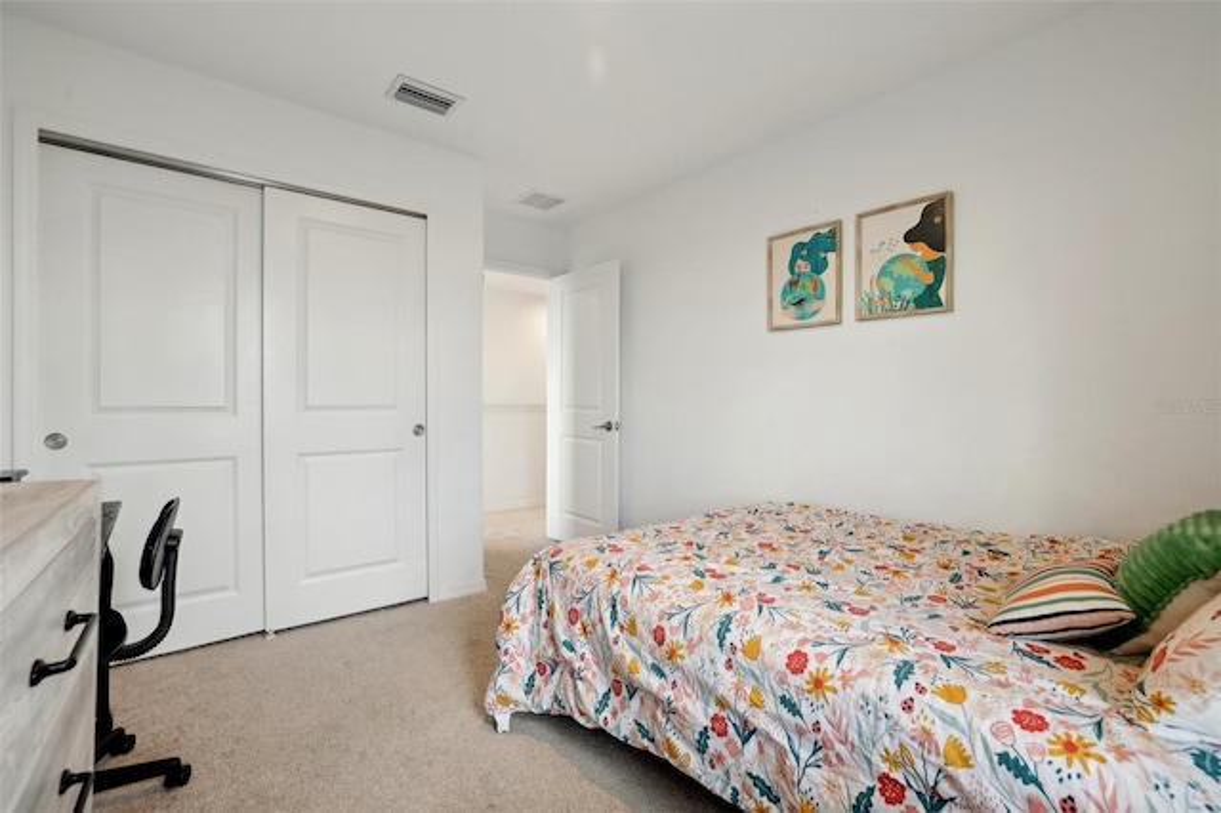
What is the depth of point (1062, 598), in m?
1.172
